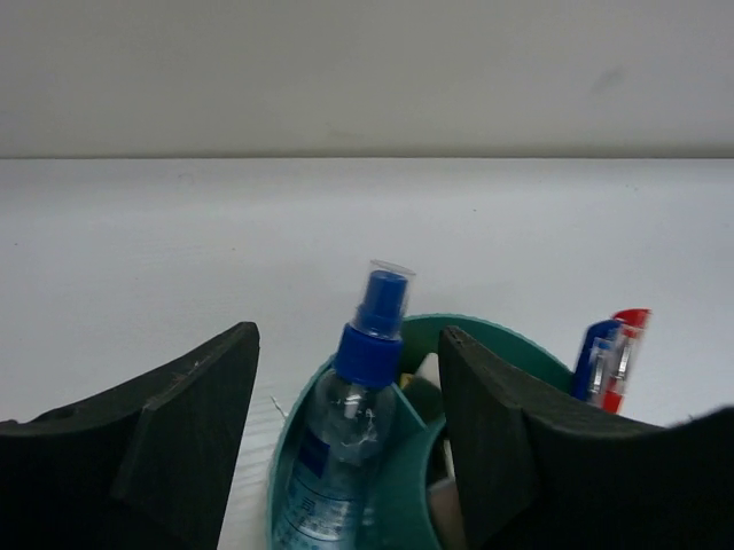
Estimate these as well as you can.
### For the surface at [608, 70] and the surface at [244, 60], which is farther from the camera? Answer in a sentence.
When the surface at [608, 70] and the surface at [244, 60] are compared by camera distance, the farther is the surface at [608, 70].

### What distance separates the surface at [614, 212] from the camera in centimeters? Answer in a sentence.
In camera coordinates, the surface at [614, 212] has a depth of 40.6 centimeters.

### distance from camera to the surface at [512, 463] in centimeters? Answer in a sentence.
From the viewpoint of this photo, the surface at [512, 463] is 7.7 centimeters away.

